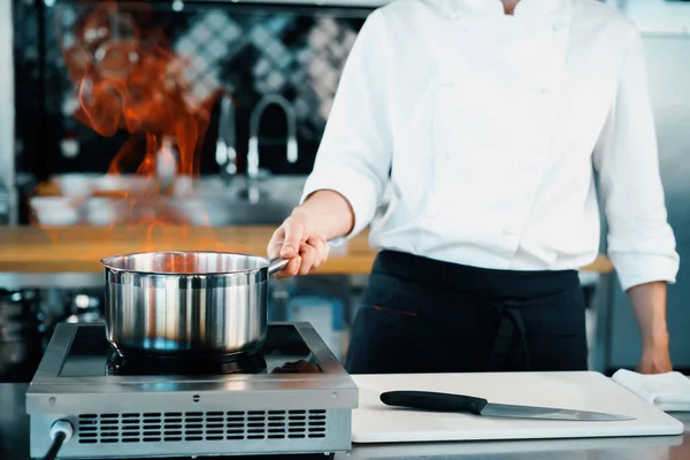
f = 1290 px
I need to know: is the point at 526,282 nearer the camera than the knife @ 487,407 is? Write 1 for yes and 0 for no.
0

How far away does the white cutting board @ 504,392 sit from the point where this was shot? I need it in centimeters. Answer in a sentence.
In this image, the depth of the white cutting board @ 504,392 is roughly 167.6cm.

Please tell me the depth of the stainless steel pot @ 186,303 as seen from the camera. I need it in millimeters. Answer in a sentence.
Along the camera's viewing axis, the stainless steel pot @ 186,303 is 1420mm out.

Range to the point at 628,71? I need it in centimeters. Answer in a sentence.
From the lens, the point at 628,71 is about 202.9cm away.

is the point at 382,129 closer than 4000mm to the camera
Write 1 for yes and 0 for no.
1

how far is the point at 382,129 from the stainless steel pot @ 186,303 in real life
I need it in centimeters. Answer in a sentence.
A string stretched from the stainless steel pot @ 186,303 to the point at 382,129 would measure 75.0cm.

